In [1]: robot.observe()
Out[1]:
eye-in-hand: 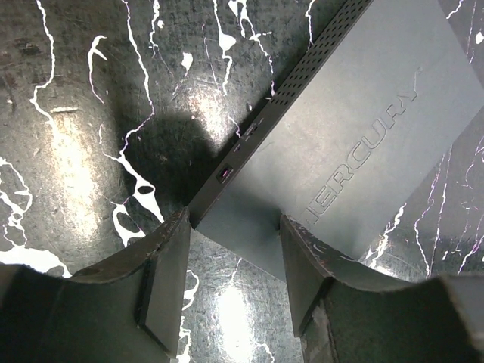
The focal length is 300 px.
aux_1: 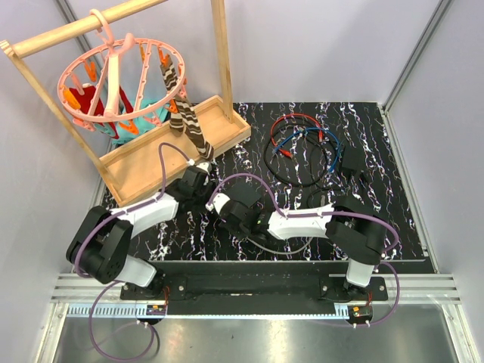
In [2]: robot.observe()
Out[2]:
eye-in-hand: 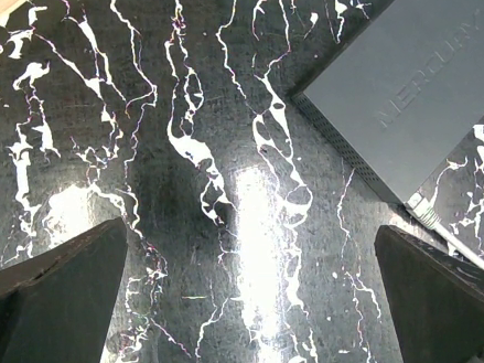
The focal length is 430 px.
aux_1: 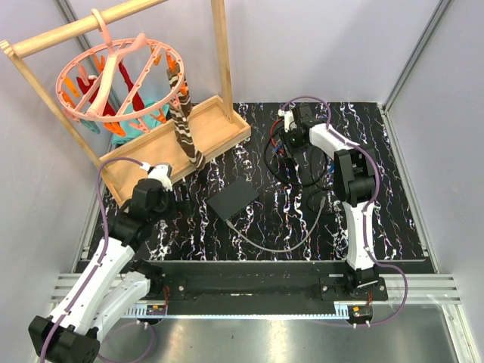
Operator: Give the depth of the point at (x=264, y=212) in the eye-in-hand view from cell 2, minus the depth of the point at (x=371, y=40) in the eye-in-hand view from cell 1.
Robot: 147 mm
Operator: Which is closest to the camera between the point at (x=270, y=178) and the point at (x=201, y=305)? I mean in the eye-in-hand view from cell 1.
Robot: the point at (x=270, y=178)
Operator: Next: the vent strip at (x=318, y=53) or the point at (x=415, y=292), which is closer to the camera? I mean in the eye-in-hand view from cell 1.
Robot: the point at (x=415, y=292)
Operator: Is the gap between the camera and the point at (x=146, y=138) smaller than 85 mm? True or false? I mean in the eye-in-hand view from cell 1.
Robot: false
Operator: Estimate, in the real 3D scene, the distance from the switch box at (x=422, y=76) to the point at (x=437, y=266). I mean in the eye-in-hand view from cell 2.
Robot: 207 mm
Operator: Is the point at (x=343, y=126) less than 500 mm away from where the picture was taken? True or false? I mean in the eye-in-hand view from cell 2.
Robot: true
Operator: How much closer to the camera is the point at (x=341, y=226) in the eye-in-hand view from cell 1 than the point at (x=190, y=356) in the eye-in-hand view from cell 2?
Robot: 112 mm
